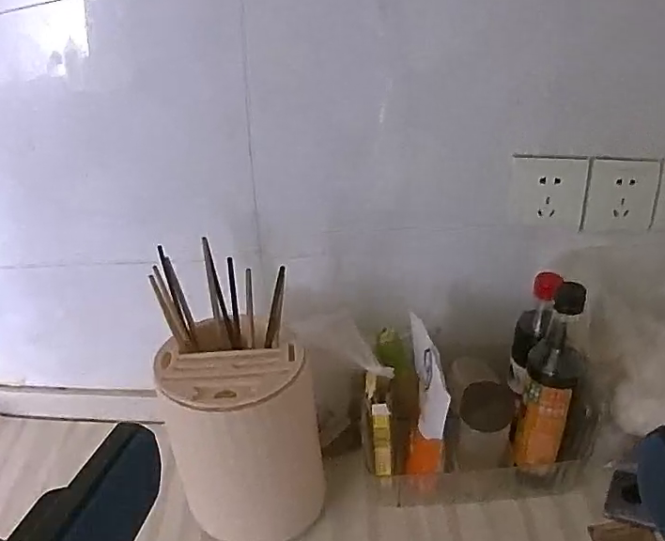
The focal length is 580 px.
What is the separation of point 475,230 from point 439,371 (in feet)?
0.565

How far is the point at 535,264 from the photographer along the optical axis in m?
0.648

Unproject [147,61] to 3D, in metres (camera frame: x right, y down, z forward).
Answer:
(-0.197, -0.214, 0.560)

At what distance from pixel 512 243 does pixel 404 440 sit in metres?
0.252

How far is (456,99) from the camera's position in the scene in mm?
563

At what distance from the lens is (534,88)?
0.550 metres

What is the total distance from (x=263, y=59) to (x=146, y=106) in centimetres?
13.7

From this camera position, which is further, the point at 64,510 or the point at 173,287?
the point at 173,287

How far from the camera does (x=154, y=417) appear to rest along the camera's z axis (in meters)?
0.777

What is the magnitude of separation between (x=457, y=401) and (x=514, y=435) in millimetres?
85

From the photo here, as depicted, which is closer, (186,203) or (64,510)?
(64,510)

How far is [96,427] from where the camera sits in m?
0.770

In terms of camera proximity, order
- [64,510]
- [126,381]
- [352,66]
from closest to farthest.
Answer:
1. [64,510]
2. [352,66]
3. [126,381]

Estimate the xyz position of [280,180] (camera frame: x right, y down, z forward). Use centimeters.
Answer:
(-5.6, -9.5, 61.7)

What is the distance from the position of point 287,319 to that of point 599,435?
15.33 inches

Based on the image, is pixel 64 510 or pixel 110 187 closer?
pixel 64 510

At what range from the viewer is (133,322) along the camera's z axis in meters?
0.714

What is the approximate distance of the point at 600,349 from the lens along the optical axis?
1.965 feet

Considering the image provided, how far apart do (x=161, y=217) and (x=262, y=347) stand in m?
0.193

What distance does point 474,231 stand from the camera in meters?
0.633

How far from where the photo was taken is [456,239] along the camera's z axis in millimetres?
639

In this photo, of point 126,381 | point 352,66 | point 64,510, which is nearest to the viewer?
point 64,510

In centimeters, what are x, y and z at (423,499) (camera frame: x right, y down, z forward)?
(9.8, 26.0, 61.9)
